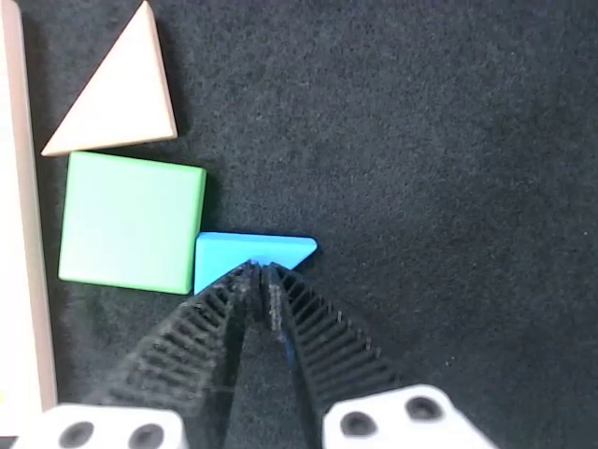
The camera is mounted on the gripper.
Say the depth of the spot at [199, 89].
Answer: 12.6 cm
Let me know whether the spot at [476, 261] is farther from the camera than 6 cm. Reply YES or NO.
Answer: YES
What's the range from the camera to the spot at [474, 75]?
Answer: 12.9 cm
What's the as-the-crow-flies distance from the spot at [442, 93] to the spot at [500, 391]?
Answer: 9.9 cm
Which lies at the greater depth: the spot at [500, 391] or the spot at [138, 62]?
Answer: the spot at [500, 391]
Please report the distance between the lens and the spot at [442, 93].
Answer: 12.9 cm
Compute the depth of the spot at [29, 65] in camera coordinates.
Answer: 12.2 cm
